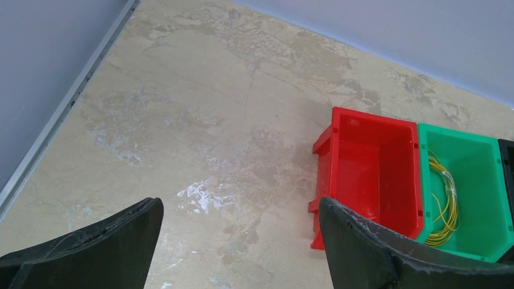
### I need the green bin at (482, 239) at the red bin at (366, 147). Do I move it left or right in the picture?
left

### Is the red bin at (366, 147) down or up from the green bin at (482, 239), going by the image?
up

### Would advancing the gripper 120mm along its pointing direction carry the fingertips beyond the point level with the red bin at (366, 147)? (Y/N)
N

